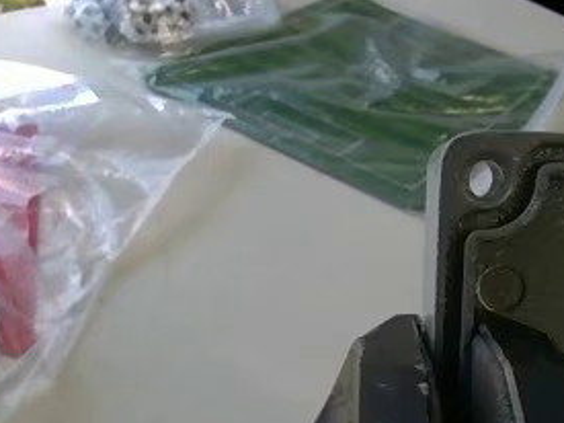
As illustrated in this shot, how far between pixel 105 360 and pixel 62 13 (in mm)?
348

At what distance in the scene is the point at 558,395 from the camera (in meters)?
0.068

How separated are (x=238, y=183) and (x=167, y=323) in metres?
0.104

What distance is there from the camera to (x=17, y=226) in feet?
1.061

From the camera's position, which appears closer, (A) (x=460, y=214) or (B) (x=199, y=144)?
(A) (x=460, y=214)

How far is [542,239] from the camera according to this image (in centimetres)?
9.9

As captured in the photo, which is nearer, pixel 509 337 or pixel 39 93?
pixel 509 337

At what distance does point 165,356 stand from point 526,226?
22.1cm

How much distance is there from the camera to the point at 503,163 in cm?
9.0

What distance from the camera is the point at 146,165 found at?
377mm

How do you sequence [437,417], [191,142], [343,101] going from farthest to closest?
1. [343,101]
2. [191,142]
3. [437,417]

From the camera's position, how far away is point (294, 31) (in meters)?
0.548

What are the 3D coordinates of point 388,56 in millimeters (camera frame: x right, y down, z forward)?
(72, -103, 542)

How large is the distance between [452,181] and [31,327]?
221mm

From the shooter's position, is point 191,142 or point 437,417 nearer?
point 437,417

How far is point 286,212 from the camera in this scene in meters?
0.382

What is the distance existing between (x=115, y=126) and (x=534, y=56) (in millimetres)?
371

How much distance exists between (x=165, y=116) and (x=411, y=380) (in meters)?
0.339

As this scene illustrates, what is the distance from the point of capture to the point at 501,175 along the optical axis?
0.090m

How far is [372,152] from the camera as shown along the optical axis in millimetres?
436

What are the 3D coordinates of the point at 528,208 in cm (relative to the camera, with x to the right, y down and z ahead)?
(2.8, 0.0, 9.0)

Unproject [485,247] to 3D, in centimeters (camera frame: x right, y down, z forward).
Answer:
(2.4, 0.4, 9.2)

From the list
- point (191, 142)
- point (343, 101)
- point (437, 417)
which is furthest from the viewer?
point (343, 101)
